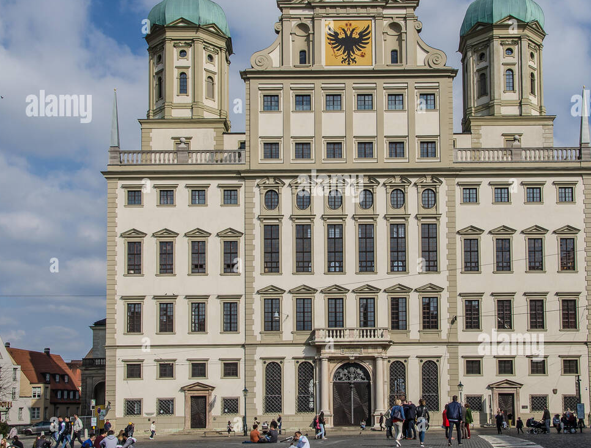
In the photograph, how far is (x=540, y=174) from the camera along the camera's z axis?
61268 mm

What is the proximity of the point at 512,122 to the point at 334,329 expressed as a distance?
64.7ft

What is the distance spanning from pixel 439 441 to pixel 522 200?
25278 millimetres

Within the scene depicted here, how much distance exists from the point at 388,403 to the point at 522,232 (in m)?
13.9

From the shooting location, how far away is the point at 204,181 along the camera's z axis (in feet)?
204

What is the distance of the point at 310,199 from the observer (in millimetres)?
61556

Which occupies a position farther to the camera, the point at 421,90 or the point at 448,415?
the point at 421,90

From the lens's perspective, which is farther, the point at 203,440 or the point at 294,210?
the point at 294,210

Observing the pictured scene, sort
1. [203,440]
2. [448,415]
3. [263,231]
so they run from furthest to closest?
[263,231]
[203,440]
[448,415]

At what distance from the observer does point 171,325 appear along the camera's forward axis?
200 ft

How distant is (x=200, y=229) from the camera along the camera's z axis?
2428 inches

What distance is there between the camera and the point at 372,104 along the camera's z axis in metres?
62.5

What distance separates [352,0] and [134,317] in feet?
83.3

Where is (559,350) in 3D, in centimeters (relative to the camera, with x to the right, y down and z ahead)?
(1671, 800, 5947)

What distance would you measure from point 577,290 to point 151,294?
27333mm

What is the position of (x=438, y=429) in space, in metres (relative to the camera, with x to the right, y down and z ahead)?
(8.60, 12.39, 56.84)

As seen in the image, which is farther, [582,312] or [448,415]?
[582,312]

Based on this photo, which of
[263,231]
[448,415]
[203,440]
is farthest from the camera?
[263,231]

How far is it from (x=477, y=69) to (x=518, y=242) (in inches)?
590

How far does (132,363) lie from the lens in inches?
2380

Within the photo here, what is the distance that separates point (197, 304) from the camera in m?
61.1

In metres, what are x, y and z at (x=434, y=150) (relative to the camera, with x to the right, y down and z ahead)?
(9.12, -4.81, 61.98)

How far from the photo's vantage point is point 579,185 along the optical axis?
61.1 m
